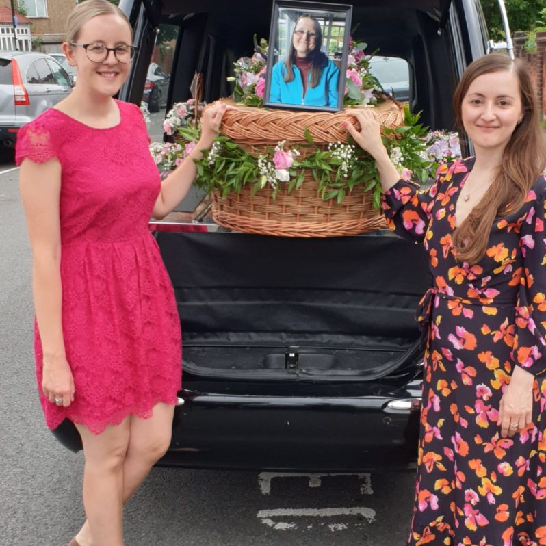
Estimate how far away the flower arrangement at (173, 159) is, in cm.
338.1
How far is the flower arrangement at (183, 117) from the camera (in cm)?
361.9
